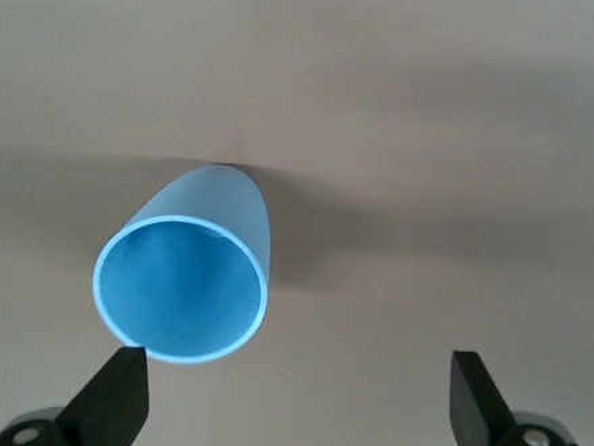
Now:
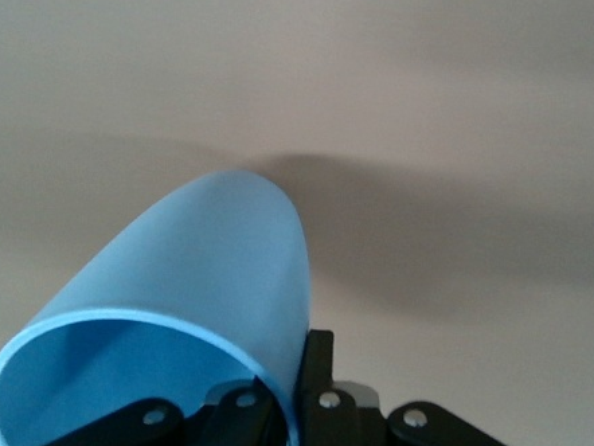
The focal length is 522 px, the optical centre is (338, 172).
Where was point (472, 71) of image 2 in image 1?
[217, 84]
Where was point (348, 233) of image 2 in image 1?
[137, 201]
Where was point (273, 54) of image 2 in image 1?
[77, 65]
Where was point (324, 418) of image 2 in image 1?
on the gripper
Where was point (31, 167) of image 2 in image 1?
out of view
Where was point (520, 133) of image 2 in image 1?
[252, 128]
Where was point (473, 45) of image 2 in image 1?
[216, 66]
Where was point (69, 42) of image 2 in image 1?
out of view
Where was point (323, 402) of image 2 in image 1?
on the gripper
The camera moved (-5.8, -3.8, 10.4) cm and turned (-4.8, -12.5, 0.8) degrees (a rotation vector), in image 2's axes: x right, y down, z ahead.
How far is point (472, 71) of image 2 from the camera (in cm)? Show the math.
In image 1: (217, 84)
Lens distortion: small
Corrected for the turn = (217, 84) rotated by (4.8, 12.5, -0.8) degrees = (330, 42)
Parallax in x = 330 - 472 = -142 px
Pixels from centre = 330 - 338 = -8 px
Depth = (focal length * move right - pixels from centre * move ahead) / parallax = (522 * (-5.8) - (-8) * 10.4) / (-142) = (-3027.6 - (-83.2)) / (-142) = -2944.4 / (-142) = 20.7 cm
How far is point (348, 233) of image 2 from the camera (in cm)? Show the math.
In image 1: (137, 201)
Lens distortion: small
Corrected for the turn = (137, 201) rotated by (4.8, 12.5, -0.8) degrees = (260, 159)
Parallax in x = 260 - 348 = -88 px
Pixels from centre = 260 - 338 = -78 px
Depth = (focal length * move right - pixels from centre * move ahead) / parallax = (522 * (-5.8) - (-78) * 10.4) / (-88) = (-3027.6 - (-811.2)) / (-88) = -2216.4 / (-88) = 25.2 cm
